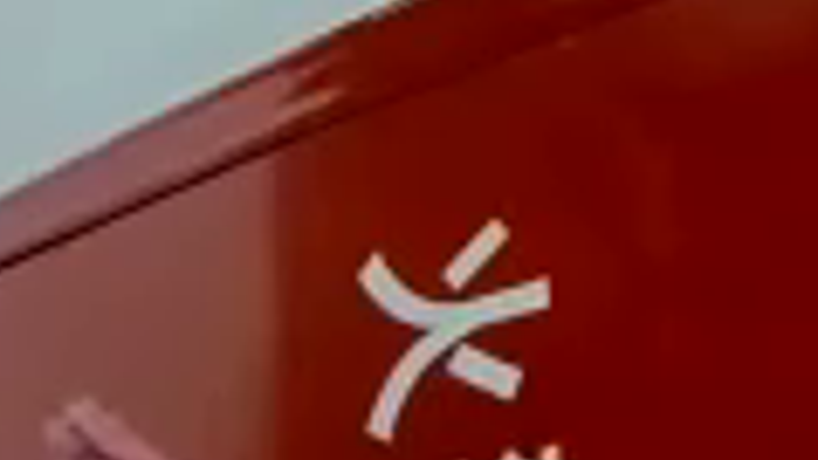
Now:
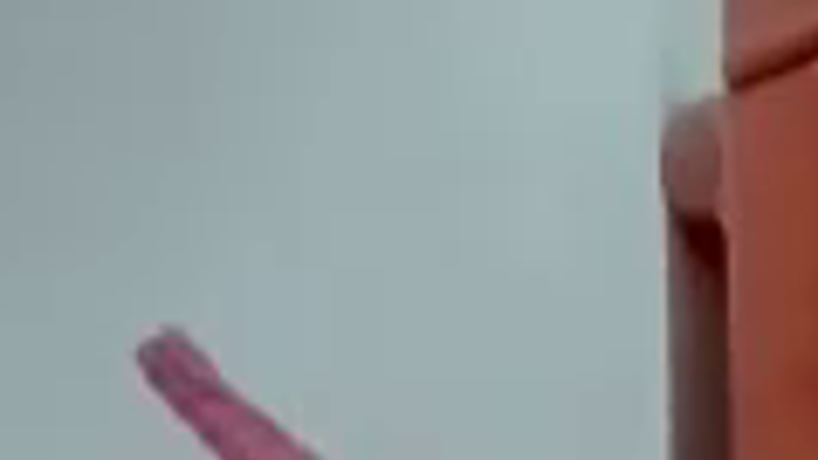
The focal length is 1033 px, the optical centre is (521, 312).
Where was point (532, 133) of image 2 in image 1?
out of view
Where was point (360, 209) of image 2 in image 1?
out of view
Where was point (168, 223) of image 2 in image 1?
out of view
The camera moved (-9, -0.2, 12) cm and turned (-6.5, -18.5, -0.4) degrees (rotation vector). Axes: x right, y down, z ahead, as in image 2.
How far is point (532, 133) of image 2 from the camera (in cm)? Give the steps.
Same point in image 1: out of view, so can't triangulate
Depth by eye ≈ 16.2 cm
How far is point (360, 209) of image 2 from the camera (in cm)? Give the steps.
Same point in image 1: out of view, so can't triangulate
Depth by eye ≈ 13.7 cm
